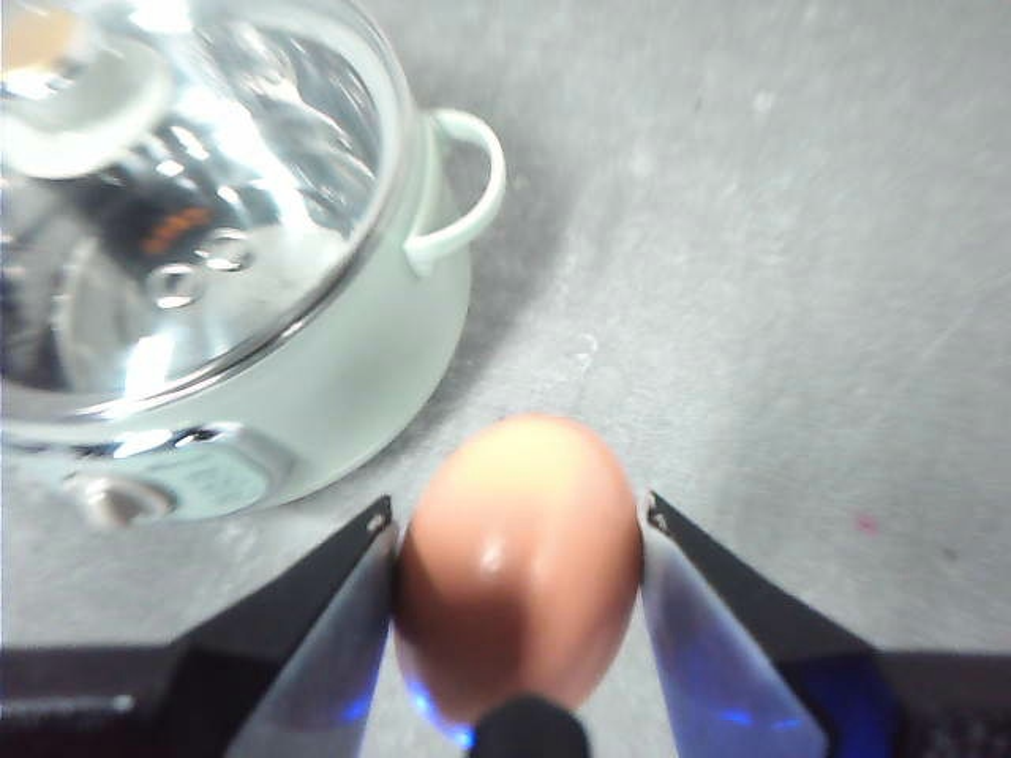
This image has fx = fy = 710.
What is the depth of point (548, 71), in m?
0.49
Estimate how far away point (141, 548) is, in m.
0.38
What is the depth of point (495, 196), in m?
0.29
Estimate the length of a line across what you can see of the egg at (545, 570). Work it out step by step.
Real span ≈ 4.0 cm
Edges: (397, 570), (640, 570)
Span in pixels = 640 - 397 = 243 px
